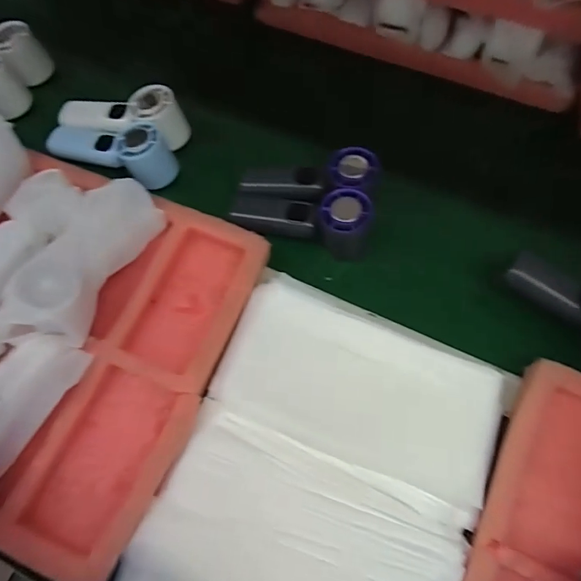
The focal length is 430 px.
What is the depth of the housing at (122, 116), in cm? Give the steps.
Edges: (62, 104), (191, 134)
Physical size ≈ 16.1 cm
Apparent size = √((191 - 62)² + (134 - 104)²) = 132 px
Distance = focal length × physical size / apparent size = 430 × 16.1 / 132 = 52.4 cm
